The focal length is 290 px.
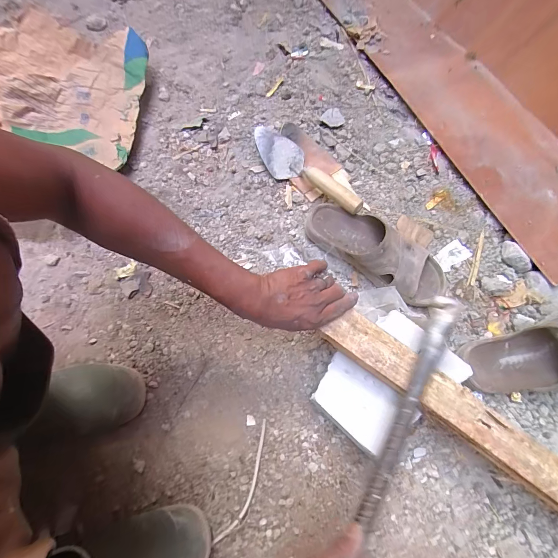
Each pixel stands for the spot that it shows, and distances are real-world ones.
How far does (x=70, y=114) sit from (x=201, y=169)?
31.8 centimetres

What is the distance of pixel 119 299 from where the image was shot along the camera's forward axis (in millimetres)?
553

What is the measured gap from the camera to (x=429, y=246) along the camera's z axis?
57.5 centimetres

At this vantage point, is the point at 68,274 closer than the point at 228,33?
Yes

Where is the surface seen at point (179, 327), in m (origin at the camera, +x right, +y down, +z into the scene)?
(-0.181, 0.088, 0.535)

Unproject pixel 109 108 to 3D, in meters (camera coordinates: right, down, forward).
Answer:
(-0.382, -0.384, 0.661)

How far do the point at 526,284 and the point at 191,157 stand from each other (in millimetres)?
715

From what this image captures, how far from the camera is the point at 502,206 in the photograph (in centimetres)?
56.4

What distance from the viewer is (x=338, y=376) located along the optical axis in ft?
1.45

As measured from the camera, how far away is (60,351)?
0.52 metres

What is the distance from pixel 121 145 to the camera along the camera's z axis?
619 millimetres

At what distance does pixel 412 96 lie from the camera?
66.1 centimetres

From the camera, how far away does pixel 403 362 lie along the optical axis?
40.6cm

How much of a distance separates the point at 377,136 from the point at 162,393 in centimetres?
68.0

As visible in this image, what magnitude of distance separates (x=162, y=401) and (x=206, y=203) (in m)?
0.39

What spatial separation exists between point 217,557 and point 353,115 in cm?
86.0

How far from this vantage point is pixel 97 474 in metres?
0.46

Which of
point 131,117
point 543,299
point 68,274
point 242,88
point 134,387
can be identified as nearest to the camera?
point 134,387

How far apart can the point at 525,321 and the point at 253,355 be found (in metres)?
0.48

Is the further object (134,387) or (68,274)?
(68,274)

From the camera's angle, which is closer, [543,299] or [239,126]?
[543,299]

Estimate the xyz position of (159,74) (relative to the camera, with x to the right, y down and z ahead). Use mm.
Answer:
(-295, -505, 725)

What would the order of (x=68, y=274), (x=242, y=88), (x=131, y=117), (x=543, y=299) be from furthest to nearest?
1. (x=242, y=88)
2. (x=131, y=117)
3. (x=68, y=274)
4. (x=543, y=299)
